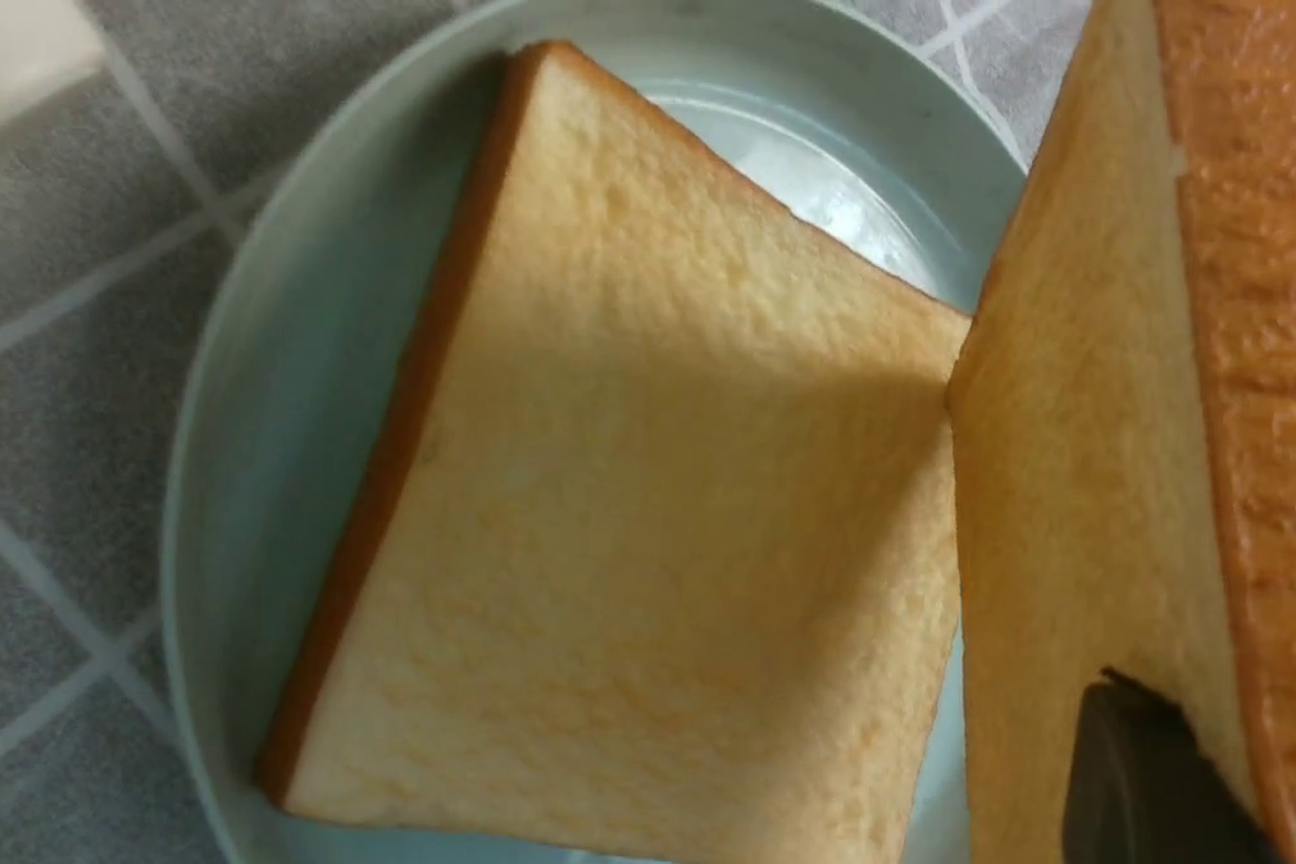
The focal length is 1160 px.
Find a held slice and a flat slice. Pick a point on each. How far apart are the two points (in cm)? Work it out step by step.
Held slice: at (1279, 386), depth ≈ 9.9 cm
Flat slice: at (651, 539), depth ≈ 17.9 cm
Offset across the image ≈ 6.4 cm
Depth offset = 17.9 - 9.9 = 8.0 cm
Distance = √(offset across the image² + depth offset²) = √(6.4² + 8.0²) = 10.2 cm
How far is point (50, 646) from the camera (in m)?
0.153
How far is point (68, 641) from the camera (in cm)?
15.4
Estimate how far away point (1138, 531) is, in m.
0.114
